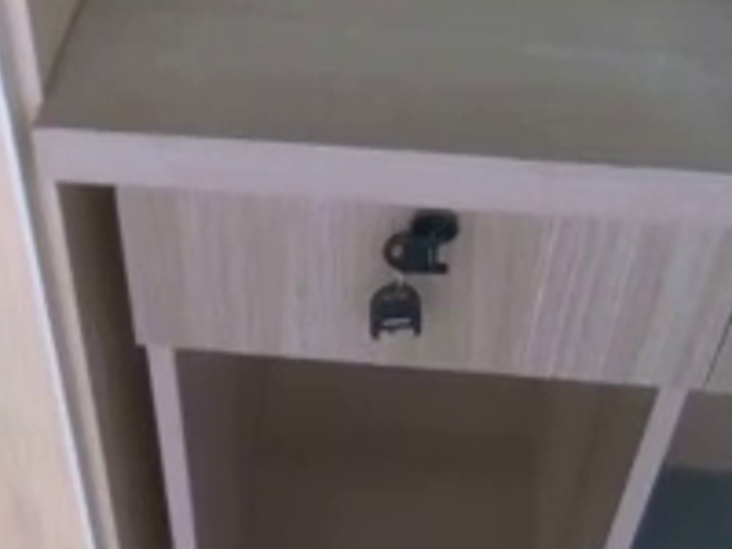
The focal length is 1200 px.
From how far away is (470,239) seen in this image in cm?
55.4

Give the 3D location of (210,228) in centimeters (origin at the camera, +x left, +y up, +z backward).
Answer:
(7.3, 2.0, -55.7)

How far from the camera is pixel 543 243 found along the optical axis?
0.56 m

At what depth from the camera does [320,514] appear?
1049 mm

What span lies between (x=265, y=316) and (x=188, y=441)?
0.14 m

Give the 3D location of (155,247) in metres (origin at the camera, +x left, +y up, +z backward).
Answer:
(0.101, 0.012, -0.569)

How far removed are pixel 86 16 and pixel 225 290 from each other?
14.5cm

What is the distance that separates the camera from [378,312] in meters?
0.56

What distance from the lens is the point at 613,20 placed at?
593mm

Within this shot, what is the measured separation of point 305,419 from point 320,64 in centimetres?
60.9

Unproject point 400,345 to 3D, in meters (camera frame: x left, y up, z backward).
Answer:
(-0.016, -0.037, -0.603)

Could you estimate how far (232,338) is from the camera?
606 millimetres

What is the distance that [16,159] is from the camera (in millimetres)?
521

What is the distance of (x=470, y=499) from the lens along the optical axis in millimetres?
1070

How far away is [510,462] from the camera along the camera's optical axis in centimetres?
110.1

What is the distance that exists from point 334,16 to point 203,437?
29.9 cm

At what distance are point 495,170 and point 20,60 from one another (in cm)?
20.4
